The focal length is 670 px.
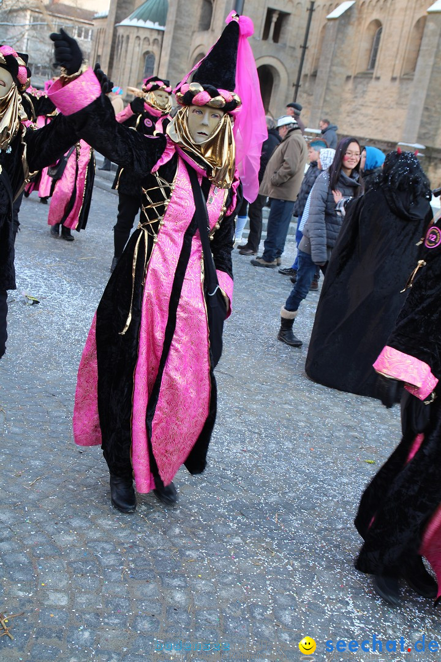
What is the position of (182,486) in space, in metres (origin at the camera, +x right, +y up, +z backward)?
(-0.22, -0.89, -3.84)

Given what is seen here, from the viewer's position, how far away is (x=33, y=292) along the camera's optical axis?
7055 millimetres

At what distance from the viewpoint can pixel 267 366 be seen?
623 cm

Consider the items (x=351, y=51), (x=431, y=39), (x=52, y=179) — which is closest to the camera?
(x=52, y=179)

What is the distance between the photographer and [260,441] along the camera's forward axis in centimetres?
464

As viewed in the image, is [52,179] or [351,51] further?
[351,51]

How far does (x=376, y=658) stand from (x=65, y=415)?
2.49 meters

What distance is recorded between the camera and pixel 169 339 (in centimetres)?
326

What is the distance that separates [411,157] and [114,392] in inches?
130

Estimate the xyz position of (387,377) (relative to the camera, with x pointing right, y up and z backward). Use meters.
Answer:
(0.73, -0.20, -2.92)

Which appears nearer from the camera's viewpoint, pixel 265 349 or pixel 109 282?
pixel 109 282

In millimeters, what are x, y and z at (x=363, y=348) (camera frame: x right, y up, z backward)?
(1249, -152, -5859)

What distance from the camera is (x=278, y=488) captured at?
4.01 metres

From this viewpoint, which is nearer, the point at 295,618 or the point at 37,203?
the point at 295,618

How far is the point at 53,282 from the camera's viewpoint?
24.8ft

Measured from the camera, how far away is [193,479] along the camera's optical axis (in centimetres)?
396

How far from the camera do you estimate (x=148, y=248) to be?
10.6 ft

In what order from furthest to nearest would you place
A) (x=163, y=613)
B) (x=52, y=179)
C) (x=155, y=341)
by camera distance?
1. (x=52, y=179)
2. (x=155, y=341)
3. (x=163, y=613)

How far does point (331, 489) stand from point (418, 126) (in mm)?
27742

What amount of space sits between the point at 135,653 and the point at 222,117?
2.39 m

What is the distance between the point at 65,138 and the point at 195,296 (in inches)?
37.6

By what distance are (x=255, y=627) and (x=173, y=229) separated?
1818 mm

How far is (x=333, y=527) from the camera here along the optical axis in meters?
3.67
